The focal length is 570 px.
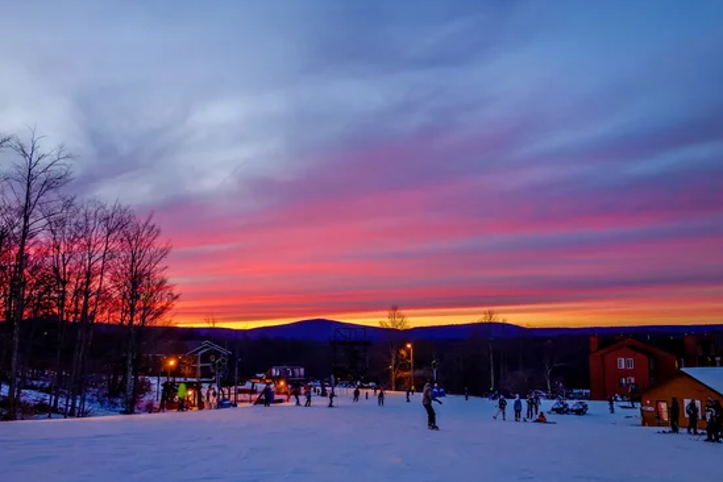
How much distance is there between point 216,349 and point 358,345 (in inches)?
945

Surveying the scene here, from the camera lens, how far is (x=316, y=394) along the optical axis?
67143mm

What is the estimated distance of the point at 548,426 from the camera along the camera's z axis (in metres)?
30.2

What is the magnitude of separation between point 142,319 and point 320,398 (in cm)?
2234

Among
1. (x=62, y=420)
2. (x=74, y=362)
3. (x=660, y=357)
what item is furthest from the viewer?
(x=660, y=357)

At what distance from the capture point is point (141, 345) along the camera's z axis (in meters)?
43.8

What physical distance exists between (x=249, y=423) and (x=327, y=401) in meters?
28.9

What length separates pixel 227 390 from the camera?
243ft

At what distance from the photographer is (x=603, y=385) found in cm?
7286

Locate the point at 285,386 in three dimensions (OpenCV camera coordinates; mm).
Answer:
(-9905, 18886, 74166)

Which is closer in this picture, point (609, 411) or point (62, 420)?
point (62, 420)

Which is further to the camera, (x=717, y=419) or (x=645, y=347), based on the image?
(x=645, y=347)

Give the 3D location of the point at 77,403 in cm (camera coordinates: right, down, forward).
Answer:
(-2493, 1426, 5044)

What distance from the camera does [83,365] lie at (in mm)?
42582

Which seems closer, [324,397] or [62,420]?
[62,420]

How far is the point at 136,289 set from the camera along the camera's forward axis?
41.4m

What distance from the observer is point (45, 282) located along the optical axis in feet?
132

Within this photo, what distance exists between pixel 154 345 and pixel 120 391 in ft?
46.2

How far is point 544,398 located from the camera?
71.3 m

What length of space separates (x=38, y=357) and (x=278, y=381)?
30302 mm

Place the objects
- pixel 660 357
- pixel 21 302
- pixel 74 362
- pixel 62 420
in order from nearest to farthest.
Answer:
pixel 62 420, pixel 21 302, pixel 74 362, pixel 660 357

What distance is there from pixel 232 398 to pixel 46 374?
25.7 m

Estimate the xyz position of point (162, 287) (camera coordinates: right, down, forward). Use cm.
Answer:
(-1531, 360, 4425)
